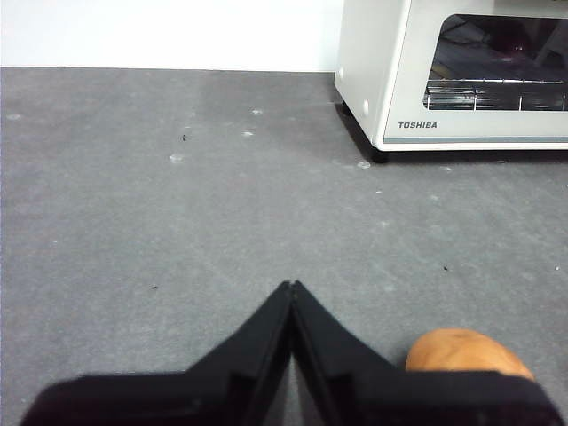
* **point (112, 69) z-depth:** 26.6 in
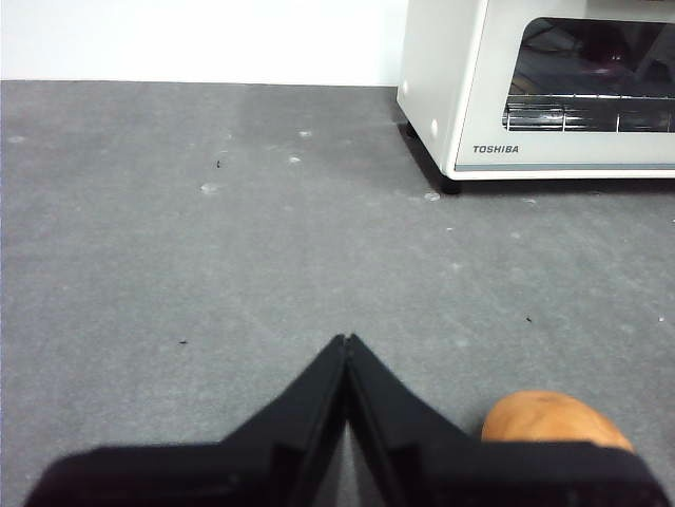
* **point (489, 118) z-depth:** 15.7 in
